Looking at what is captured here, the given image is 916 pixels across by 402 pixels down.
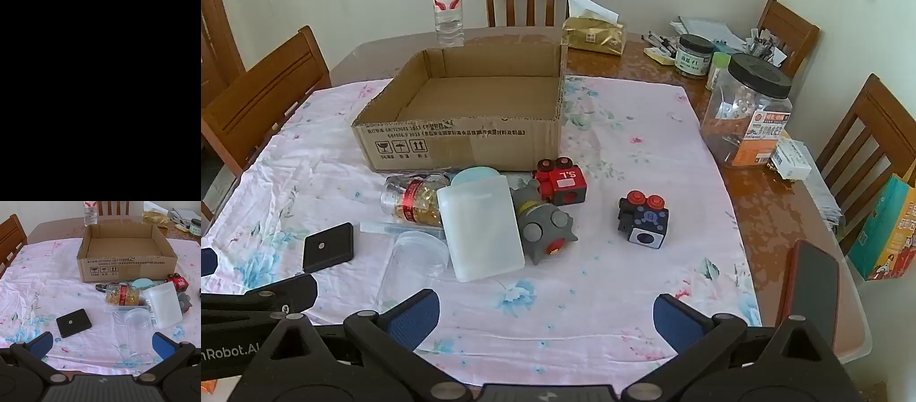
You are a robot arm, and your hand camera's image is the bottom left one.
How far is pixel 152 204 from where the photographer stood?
56.0 centimetres

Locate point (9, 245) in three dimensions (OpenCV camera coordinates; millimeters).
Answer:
(-429, -262, 588)

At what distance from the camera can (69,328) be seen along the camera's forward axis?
11.90 inches

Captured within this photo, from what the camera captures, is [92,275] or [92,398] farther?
[92,275]

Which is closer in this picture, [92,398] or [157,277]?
[92,398]

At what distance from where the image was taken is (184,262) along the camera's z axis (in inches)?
17.21

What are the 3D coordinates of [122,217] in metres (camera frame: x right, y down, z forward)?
(0.117, -0.453, 0.723)

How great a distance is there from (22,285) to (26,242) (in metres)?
0.330

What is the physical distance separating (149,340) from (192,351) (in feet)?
0.703

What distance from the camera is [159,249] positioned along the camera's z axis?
465mm

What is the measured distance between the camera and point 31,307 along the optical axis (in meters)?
0.347

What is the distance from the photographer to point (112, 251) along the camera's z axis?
0.470 m

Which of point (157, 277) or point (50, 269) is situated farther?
point (50, 269)

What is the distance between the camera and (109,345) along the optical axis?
283 millimetres

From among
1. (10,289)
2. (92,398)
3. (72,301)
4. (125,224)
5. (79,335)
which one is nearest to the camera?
(92,398)

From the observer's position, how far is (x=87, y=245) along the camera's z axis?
1.543 feet

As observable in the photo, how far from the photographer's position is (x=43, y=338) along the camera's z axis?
0.119 m

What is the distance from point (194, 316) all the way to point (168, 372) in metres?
0.309

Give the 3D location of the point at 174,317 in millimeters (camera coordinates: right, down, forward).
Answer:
(147, 33, 276)

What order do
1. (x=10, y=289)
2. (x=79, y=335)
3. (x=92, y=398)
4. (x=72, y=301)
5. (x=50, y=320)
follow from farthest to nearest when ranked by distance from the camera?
(x=10, y=289), (x=72, y=301), (x=50, y=320), (x=79, y=335), (x=92, y=398)

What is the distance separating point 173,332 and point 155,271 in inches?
6.26

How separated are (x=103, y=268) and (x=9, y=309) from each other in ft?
0.880

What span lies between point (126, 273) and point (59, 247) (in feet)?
0.993
